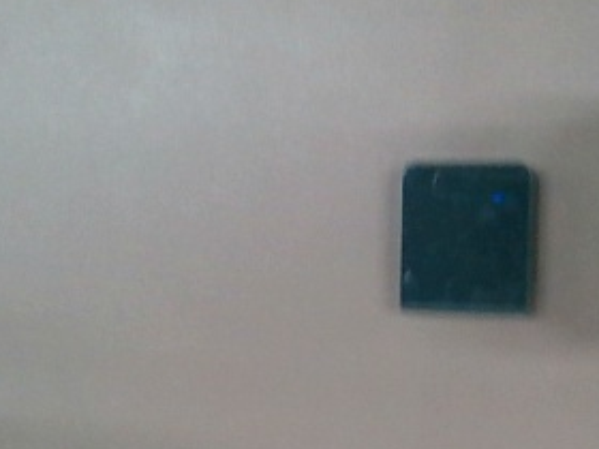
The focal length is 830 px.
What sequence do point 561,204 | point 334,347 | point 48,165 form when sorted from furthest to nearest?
point 48,165 → point 334,347 → point 561,204

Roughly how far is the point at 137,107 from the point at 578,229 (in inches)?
10.41

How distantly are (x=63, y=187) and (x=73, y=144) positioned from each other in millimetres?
27

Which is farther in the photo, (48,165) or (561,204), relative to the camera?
(48,165)

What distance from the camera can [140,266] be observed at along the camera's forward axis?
20.15 inches

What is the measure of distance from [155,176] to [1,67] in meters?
0.115

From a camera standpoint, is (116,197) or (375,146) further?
(116,197)

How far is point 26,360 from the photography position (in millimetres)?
532

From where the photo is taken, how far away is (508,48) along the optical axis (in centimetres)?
45.7

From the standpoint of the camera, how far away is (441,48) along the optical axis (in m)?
0.465

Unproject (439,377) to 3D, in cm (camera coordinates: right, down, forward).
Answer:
(8.2, 8.9, 47.3)

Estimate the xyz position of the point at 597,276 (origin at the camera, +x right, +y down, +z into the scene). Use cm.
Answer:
(16.7, 2.9, 45.0)

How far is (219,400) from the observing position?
50.4cm

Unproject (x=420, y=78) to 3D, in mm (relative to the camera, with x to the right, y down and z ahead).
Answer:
(68, -80, 469)

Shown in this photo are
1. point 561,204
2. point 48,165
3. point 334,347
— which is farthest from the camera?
point 48,165

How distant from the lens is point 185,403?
1.671ft

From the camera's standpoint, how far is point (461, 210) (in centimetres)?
45.2

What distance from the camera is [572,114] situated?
1.478ft

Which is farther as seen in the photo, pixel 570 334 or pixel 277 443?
pixel 277 443

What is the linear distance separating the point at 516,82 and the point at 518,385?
0.170 metres

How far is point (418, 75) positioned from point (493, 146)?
0.188 ft

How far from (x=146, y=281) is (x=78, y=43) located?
145mm

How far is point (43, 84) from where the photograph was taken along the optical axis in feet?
1.710
